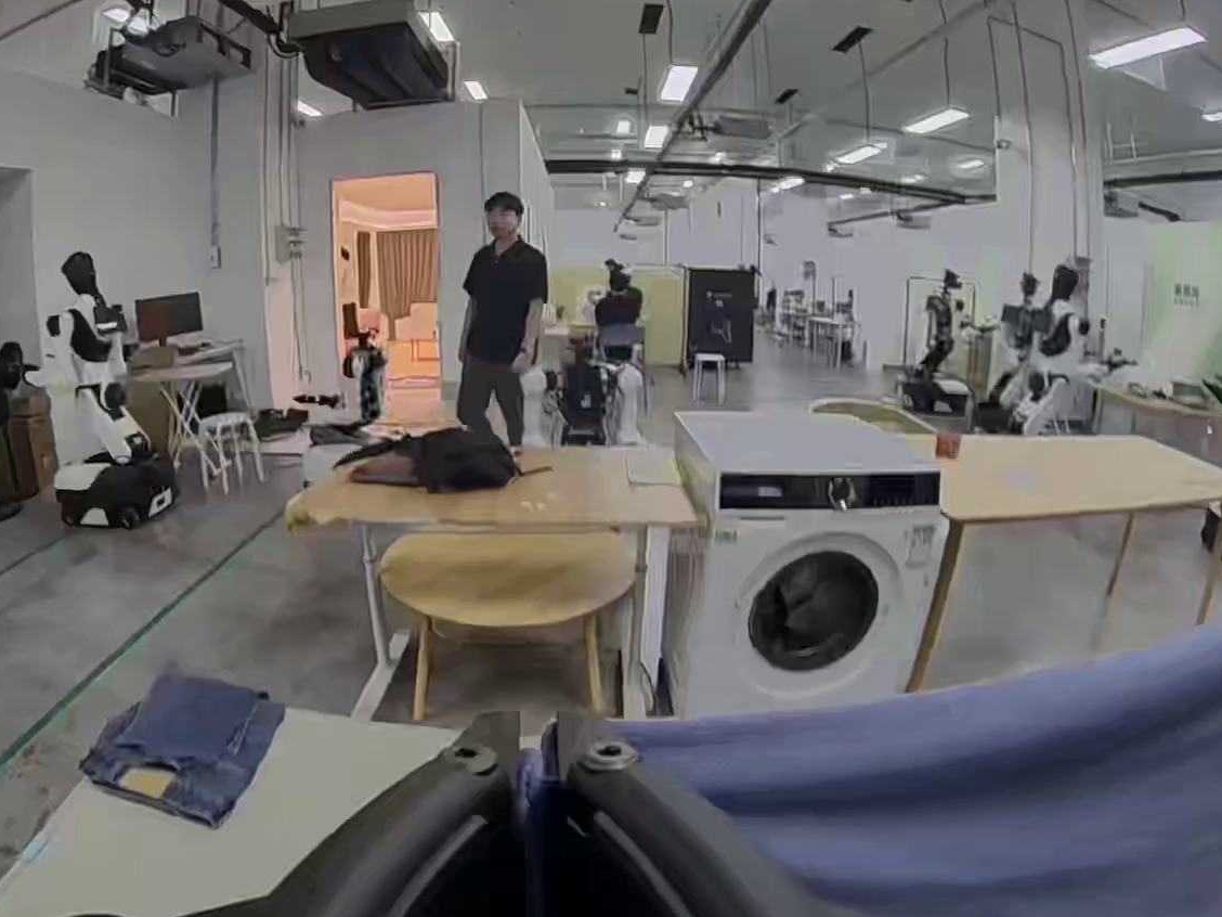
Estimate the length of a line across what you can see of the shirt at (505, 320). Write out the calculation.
Actual span ≈ 58.2 cm
Opposite edges: (505, 252), (505, 362)
Apparent span = 362 − 252 = 110 px
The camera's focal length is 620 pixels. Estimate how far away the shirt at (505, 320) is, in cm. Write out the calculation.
Depth = focal length × actual span ÷ apparent span = 620 × 58.2 ÷ 110 = 328.0 cm
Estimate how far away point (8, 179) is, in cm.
321.4
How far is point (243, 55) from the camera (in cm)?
460.1
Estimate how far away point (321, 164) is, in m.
5.781
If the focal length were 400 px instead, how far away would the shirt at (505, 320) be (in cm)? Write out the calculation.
Depth = focal length × actual span ÷ apparent span = 400 × 58.2 ÷ 110 = 211.6 cm
